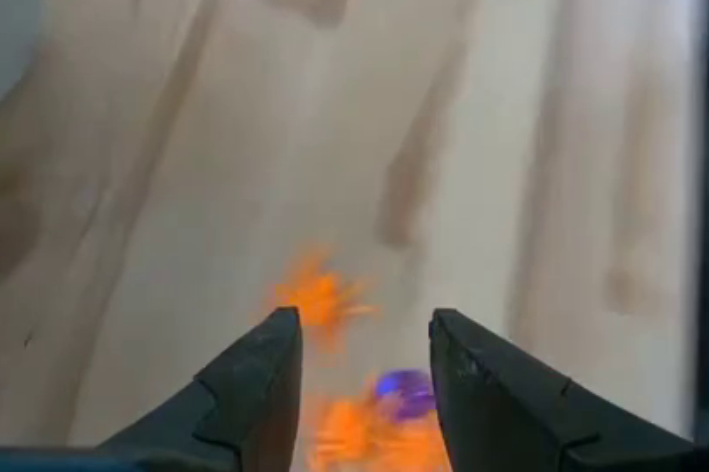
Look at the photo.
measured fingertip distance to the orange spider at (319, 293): 6.1 cm
